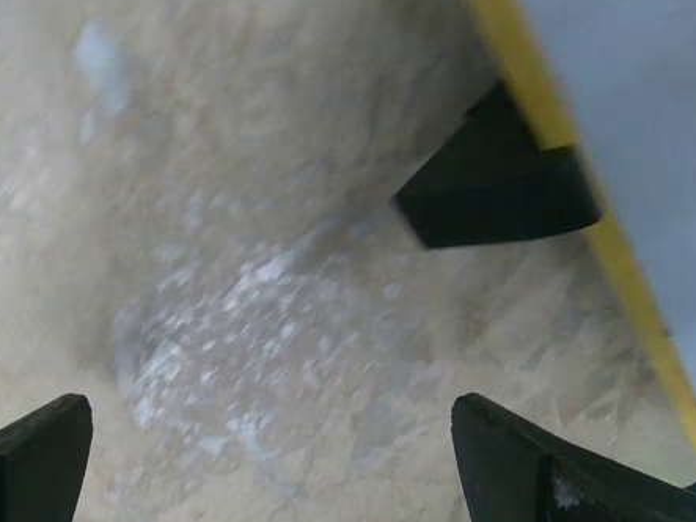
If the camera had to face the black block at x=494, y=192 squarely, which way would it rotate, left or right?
right
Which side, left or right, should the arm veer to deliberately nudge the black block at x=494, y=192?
right
